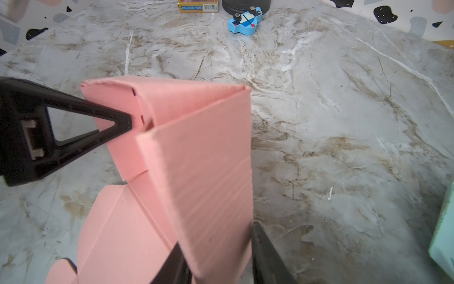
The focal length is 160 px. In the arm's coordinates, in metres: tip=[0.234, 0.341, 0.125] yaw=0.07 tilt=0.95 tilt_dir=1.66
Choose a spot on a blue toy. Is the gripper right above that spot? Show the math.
Blue toy: at (243, 23)
Where the gripper would land: (224, 230)
Offset right in the picture: about 0.044 m
Offset up in the picture: about 0.346 m
Picture right, in the arm's axes = (cos(yaw), sin(yaw)) = (cos(0.07), sin(0.07)) = (0.998, 0.070)
Picture up, in the arm's axes = (-sin(yaw), cos(yaw)) = (-0.070, 0.998)
Move = offset right * picture right + offset up * picture up = 0.044 * (0.998, 0.070) + 0.346 * (-0.070, 0.998) = (0.020, 0.348) m
New position = tip + move = (0.234, 0.341) + (0.020, 0.348) = (0.254, 0.689) m
Length of the move = sqrt(0.020^2 + 0.348^2) = 0.349 m
Lined up (within 0.02 m)? 0.349 >= 0.02, so no
